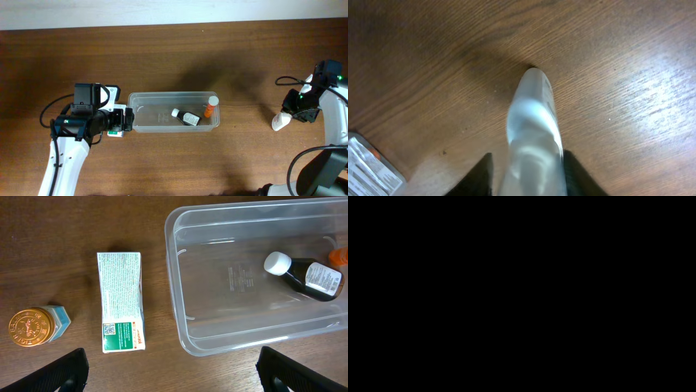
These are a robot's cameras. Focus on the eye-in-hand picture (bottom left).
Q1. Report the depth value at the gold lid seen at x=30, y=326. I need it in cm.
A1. The gold lid seen at x=30, y=326 sits about 17.5cm away.

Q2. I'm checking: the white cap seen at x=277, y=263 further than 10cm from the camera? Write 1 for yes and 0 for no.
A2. 1

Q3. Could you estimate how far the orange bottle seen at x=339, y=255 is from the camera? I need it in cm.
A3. About 27.6cm from the camera.

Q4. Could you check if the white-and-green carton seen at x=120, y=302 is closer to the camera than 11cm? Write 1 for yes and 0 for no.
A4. 0

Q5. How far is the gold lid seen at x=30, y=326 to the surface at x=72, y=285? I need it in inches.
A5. Just about 2.8in.

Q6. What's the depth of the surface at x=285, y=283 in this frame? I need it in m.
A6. Looks like 0.281m.

